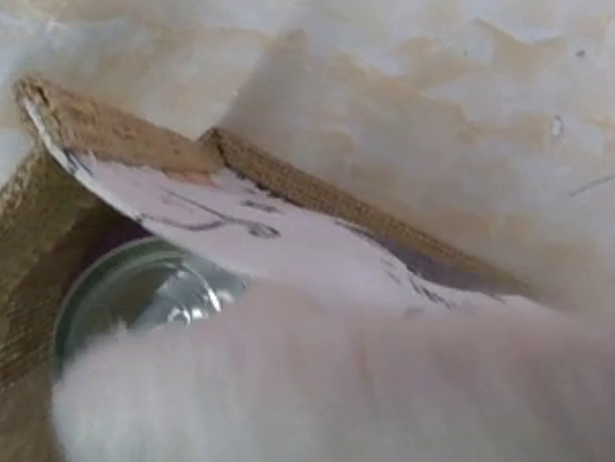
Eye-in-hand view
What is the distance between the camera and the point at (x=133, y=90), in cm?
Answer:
Roughly 27.2 centimeters from the viewpoint.
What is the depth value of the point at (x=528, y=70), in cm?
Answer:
About 26.6 centimeters from the camera.
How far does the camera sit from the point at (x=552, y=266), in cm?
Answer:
That's 26.8 centimeters.
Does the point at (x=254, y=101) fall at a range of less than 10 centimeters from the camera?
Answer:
Nope
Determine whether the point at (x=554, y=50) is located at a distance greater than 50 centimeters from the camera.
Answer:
Nope
